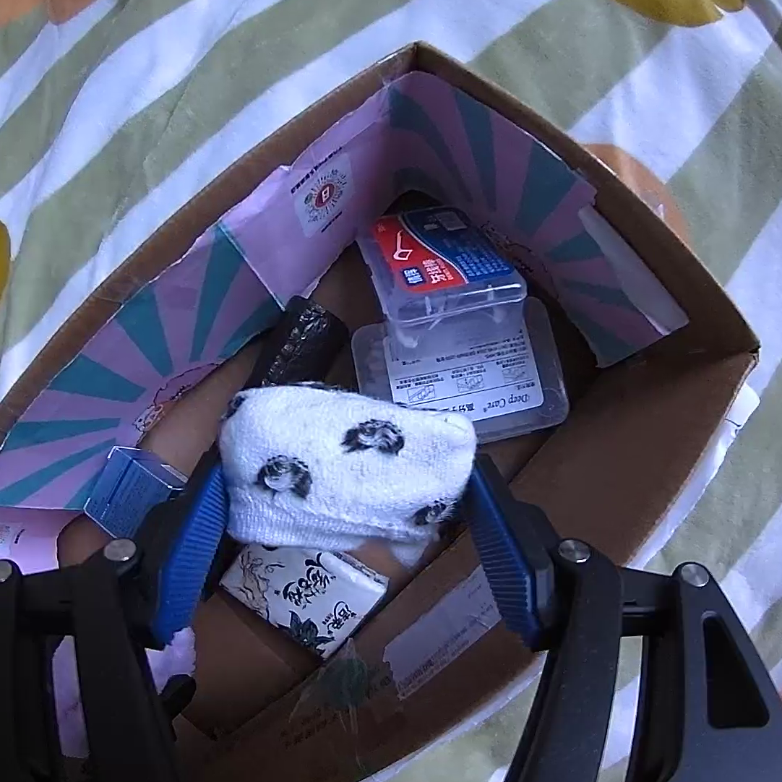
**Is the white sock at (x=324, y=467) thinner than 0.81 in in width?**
No

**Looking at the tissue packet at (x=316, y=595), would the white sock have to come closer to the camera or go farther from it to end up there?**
Farther

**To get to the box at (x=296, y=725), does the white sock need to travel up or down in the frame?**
Down

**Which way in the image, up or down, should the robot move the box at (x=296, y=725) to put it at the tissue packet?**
Up

